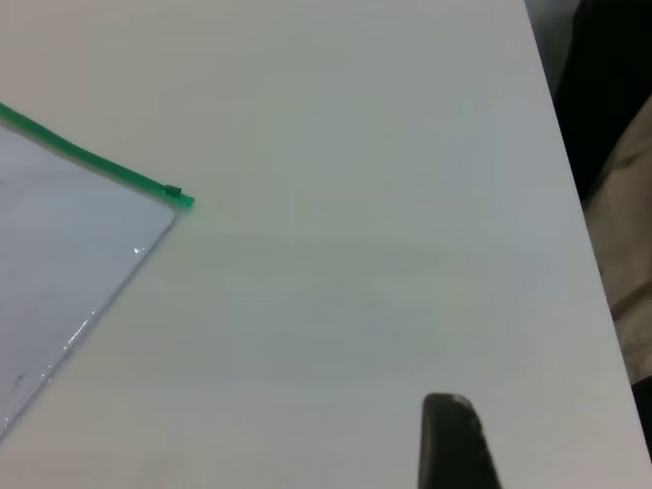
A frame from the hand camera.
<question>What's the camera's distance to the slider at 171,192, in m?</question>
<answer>Roughly 0.507 metres.</answer>
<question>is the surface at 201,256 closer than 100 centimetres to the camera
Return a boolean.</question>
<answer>True</answer>
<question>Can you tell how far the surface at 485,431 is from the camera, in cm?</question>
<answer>Roughly 44.4 centimetres.</answer>
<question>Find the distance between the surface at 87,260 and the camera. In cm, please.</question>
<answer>Roughly 47.3 centimetres.</answer>
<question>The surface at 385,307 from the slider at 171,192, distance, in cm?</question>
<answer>Roughly 17.4 centimetres.</answer>
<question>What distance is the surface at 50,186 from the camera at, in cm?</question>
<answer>Roughly 50.0 centimetres.</answer>
